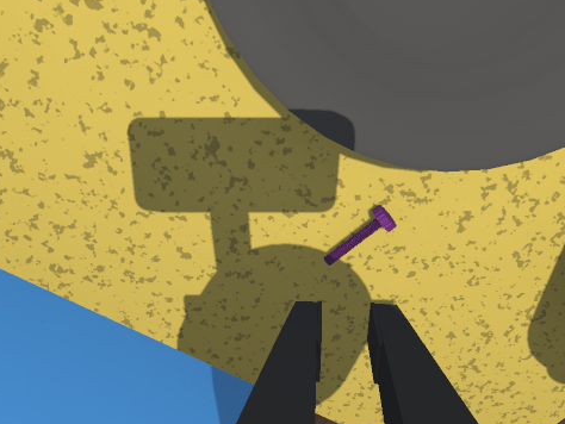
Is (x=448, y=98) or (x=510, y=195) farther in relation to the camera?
(x=510, y=195)

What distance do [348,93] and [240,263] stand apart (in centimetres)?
9.6

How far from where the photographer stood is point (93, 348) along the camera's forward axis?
48.5cm

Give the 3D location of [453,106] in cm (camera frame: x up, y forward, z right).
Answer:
(3.9, 12.7, 6.3)

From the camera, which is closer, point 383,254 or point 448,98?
point 448,98

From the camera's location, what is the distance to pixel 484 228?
161mm

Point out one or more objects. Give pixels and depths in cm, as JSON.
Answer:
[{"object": "bolt", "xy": [362, 234], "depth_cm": 15.9}]

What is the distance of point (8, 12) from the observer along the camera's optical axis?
0.138 metres

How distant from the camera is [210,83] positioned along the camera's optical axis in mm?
143

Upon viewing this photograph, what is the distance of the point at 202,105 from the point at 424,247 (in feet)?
0.386

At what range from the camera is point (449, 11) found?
0.393 feet

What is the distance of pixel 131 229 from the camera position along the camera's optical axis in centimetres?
17.6

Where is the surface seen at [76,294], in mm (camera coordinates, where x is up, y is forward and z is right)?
(-40, 196, -101)

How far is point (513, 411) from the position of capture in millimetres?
212

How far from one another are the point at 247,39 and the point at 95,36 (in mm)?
64

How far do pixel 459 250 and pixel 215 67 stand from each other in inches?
5.33

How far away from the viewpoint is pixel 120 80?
146mm
